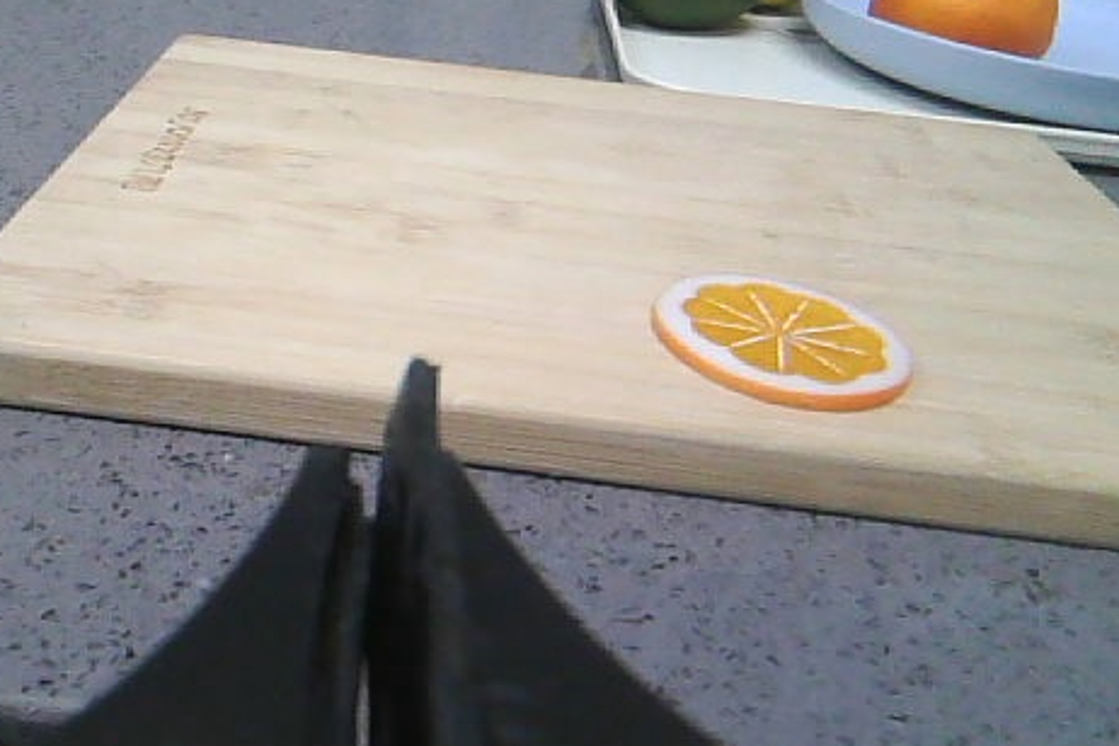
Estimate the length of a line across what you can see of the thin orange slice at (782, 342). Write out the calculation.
Physical size ~ 5.8 cm
Opposite edges: (652, 317), (910, 368)
Size in the image = sqrt((910 - 652)**2 + (368 - 317)**2) = 263 px
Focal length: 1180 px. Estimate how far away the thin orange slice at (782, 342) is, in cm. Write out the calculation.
Distance = focal length * physical size / size in the image = 1180 * 5.8 / 263 = 26.0 cm
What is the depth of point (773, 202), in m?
0.366
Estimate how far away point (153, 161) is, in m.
0.351
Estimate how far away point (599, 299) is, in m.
0.298
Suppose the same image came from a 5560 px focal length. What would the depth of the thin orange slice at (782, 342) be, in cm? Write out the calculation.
Distance = focal length * physical size / size in the image = 5560 * 5.8 / 263 = 122.6 cm
